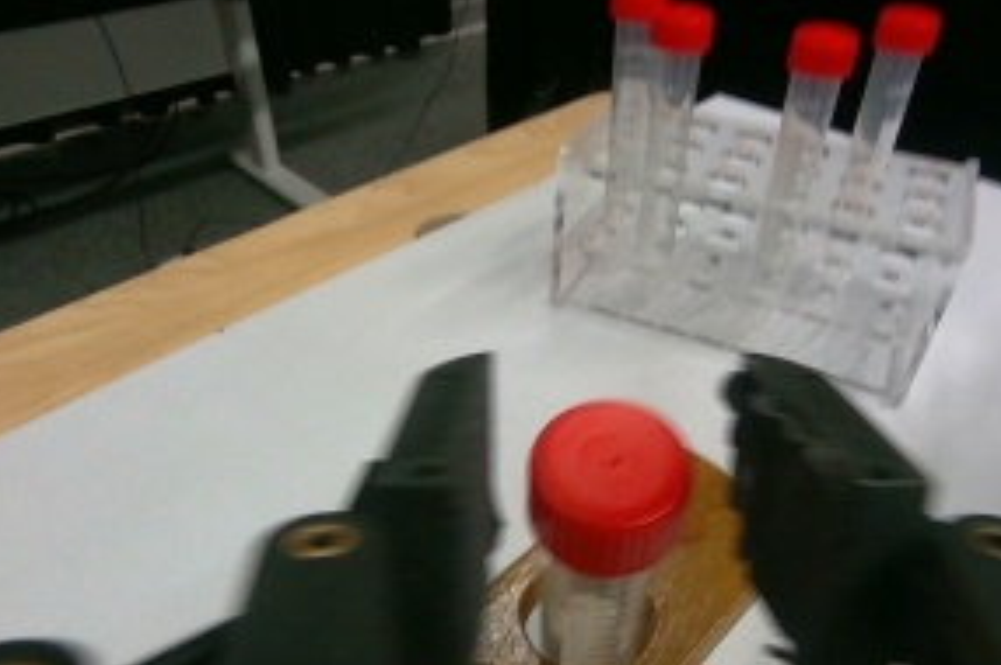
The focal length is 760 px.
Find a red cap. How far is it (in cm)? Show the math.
Pixel: (610, 460)
Edges: (610, 404), (610, 575)
Size in the image = 575 − 404 = 171 px
True size ≈ 1.9 cm
Distance = focal length × true size ÷ size in the image = 760 × 1.9 ÷ 171 = 8.4 cm
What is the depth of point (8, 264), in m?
1.44
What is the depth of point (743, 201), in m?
0.29
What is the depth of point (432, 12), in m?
2.41
